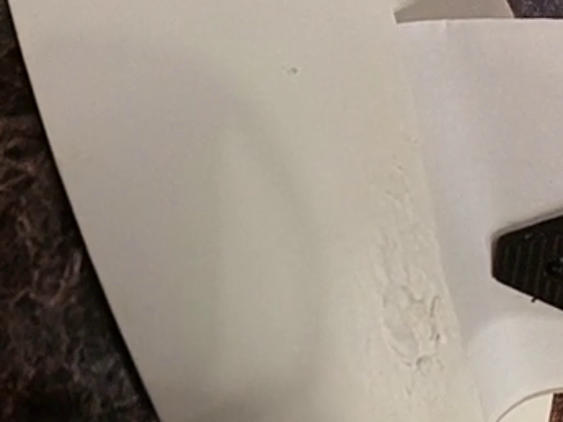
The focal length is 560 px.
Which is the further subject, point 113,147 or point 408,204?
point 408,204

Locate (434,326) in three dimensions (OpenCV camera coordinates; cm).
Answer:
(4.0, 3.0, 14.2)

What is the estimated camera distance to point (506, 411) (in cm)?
17.2

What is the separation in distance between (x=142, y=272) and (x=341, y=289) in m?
0.047

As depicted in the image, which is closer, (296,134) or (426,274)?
(296,134)

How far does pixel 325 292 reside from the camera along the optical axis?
11.5 cm

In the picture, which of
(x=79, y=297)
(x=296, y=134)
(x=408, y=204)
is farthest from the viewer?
(x=408, y=204)

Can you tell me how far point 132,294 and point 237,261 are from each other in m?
0.021

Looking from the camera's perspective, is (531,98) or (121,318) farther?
(531,98)

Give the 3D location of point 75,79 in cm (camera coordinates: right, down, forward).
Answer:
(-3.2, -2.1, 8.2)

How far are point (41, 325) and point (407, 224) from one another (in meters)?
0.089

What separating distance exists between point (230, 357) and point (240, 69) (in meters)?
0.053

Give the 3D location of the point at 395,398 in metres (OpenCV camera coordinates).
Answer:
(0.028, 0.046, 0.130)

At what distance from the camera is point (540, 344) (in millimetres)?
167

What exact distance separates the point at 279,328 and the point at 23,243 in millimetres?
52

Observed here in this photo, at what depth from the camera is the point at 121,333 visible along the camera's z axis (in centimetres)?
8.6

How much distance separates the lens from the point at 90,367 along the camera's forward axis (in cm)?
8.2

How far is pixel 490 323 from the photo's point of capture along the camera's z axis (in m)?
0.160

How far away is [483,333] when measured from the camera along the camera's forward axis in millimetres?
158

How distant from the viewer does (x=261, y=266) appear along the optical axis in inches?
4.12

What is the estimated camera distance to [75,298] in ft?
0.266

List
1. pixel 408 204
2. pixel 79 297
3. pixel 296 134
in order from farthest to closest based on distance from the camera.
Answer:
pixel 408 204
pixel 296 134
pixel 79 297

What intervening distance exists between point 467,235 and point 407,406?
0.050 metres
